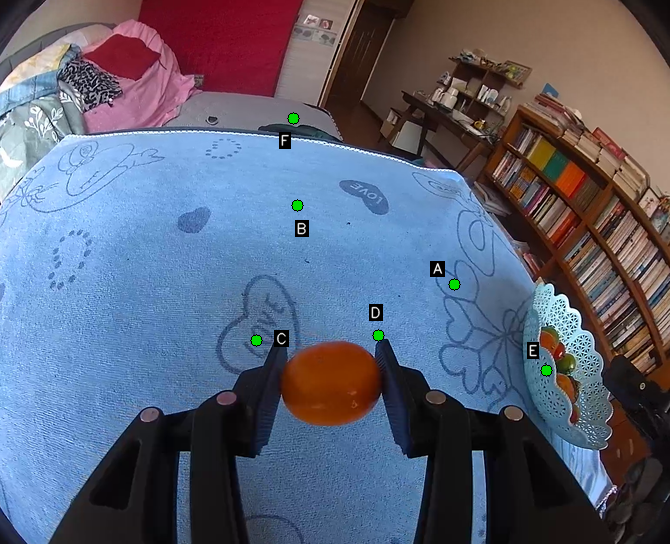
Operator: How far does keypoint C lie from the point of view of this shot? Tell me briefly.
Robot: About 172 mm from the camera.
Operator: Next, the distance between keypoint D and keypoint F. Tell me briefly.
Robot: About 1659 mm.
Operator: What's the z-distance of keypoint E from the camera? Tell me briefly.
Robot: About 158 mm.
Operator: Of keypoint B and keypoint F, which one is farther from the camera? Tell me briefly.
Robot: Farther: keypoint F
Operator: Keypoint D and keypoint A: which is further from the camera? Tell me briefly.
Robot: Keypoint A.
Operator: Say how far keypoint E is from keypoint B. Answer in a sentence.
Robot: It comes to 291 mm.
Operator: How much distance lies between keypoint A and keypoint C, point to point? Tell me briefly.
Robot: About 217 mm apart.
